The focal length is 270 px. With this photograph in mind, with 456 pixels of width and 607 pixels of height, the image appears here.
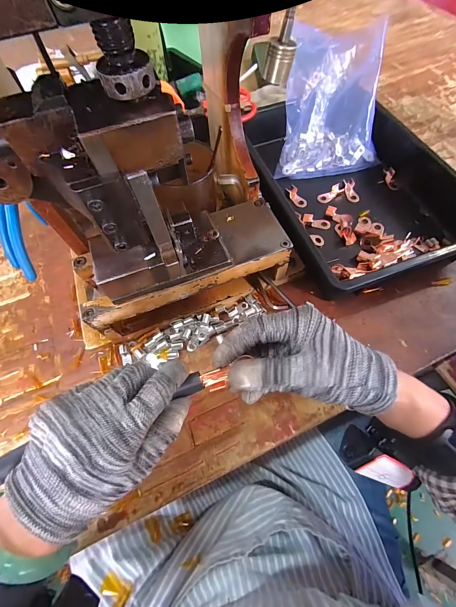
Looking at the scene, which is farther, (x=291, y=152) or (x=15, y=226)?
(x=291, y=152)

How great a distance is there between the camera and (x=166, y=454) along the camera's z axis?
29.4cm

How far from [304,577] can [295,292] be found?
321 millimetres

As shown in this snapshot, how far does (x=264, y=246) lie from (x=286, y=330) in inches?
5.26

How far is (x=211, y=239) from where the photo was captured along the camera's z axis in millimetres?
302

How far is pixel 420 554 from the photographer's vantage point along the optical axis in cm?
76.8

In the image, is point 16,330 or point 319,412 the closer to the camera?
point 319,412

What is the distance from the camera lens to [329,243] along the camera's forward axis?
0.400m

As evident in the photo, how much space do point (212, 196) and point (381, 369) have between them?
10.14 inches

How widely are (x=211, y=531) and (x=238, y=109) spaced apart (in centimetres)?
52.7

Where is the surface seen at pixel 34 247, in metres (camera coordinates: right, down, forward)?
(-0.309, -0.089, 0.428)

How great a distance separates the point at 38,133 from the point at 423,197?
19.21 inches

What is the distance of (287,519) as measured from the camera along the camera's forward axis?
323mm

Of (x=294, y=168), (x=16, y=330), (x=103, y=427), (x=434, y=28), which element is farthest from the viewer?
(x=434, y=28)

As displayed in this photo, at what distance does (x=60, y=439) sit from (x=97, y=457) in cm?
2.9

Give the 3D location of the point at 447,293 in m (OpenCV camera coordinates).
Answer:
(0.294, -0.013, 0.361)

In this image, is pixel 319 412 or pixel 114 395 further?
pixel 319 412

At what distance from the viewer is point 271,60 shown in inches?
9.54

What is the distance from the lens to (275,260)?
0.315 m

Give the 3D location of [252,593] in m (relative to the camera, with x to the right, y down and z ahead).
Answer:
(0.024, 0.293, 0.271)

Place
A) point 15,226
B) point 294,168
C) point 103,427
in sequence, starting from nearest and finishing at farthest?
1. point 103,427
2. point 15,226
3. point 294,168

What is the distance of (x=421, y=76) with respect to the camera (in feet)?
1.944

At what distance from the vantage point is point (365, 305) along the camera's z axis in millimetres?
356
